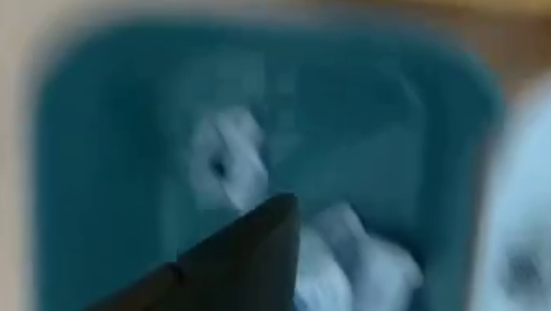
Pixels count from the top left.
real distance point <111, 20> to point <424, 216> (cm):
16
point <424, 216> depth (cm):
23
point <111, 20> z-depth (cm):
24
depth to point <300, 76> (cm):
23
point <113, 121> camera range (cm):
23
measured distance point <300, 76> to point <334, 126> (cm):
3
